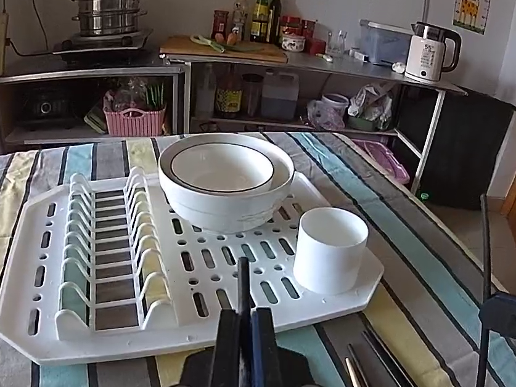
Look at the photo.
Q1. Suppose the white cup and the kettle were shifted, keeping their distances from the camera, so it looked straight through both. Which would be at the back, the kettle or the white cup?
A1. The kettle.

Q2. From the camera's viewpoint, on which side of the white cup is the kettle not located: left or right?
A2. Left.

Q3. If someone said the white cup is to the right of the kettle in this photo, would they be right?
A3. No.

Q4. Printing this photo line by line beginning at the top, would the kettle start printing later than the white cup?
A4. No.

